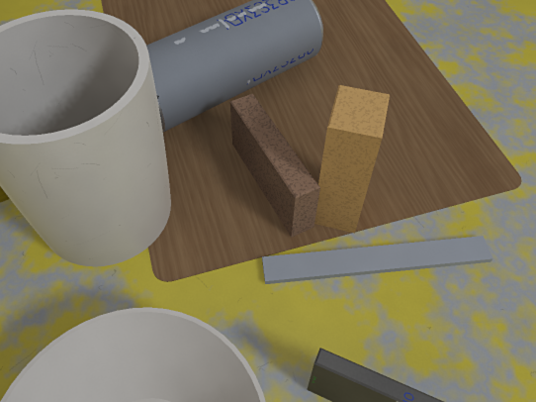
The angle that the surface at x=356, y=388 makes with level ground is 89°.
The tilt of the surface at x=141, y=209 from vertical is 3°.
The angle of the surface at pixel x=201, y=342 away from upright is 34°.
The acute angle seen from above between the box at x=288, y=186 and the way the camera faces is 29°.
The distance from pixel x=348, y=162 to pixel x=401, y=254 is 69 mm.
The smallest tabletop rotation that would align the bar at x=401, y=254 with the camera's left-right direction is 7°.
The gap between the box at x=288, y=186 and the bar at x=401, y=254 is 12 mm.
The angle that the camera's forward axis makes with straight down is 34°.
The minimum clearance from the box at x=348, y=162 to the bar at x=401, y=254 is 10 mm.
